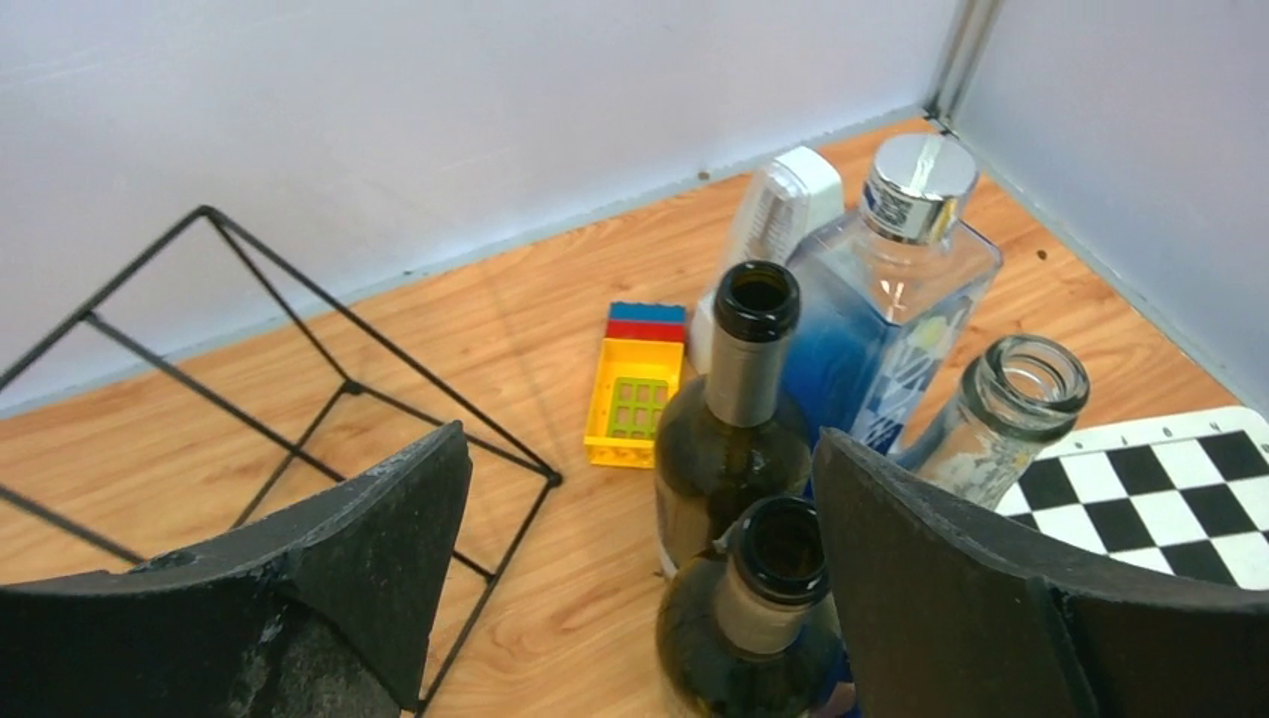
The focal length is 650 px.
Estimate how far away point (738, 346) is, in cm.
21.3
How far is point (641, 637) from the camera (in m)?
0.424
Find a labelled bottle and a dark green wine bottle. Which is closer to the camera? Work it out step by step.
Labelled bottle: at (734, 452), depth ≈ 26.4 cm
Dark green wine bottle: at (747, 639), depth ≈ 20.2 cm
Comparison: 20.2 < 26.4
Closer: dark green wine bottle
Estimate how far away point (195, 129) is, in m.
0.455
